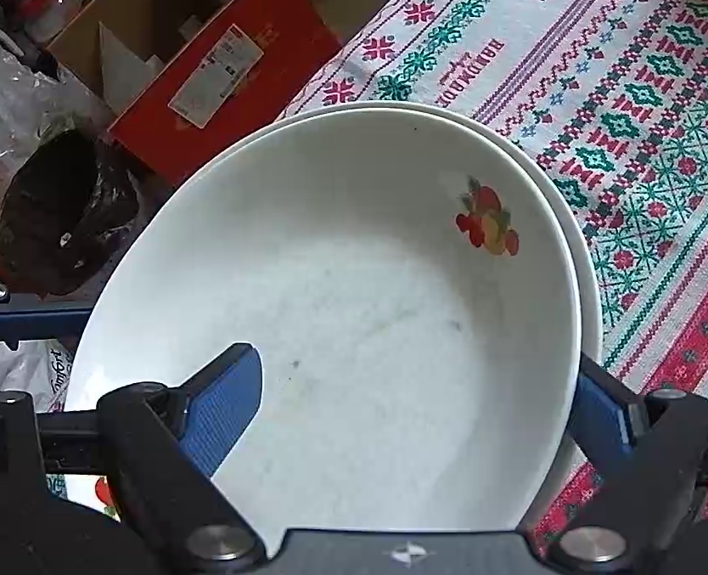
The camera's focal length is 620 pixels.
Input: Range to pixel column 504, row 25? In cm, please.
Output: Depth: 25.3 cm.
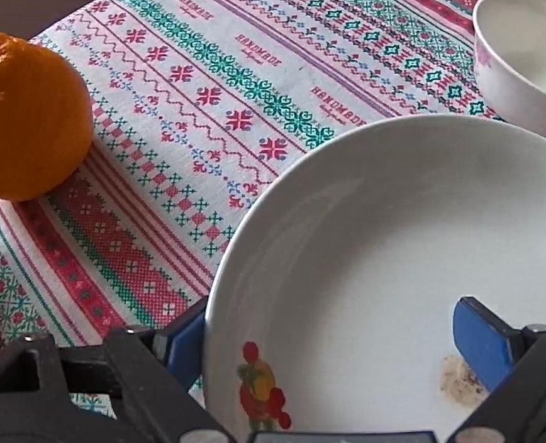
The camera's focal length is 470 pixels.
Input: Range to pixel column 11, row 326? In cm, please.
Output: Depth: 20.8 cm.
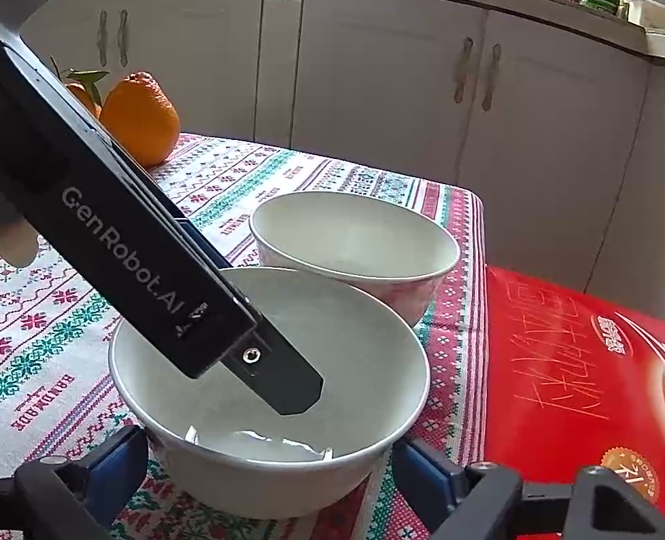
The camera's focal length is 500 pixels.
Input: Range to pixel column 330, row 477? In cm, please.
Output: Depth: 12.0 cm.
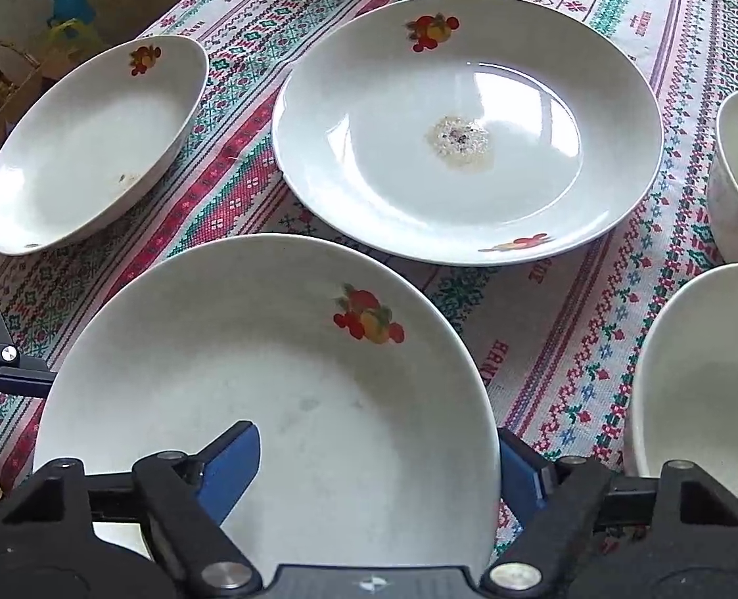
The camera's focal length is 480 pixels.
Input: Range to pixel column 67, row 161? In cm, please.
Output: Depth: 28.2 cm.
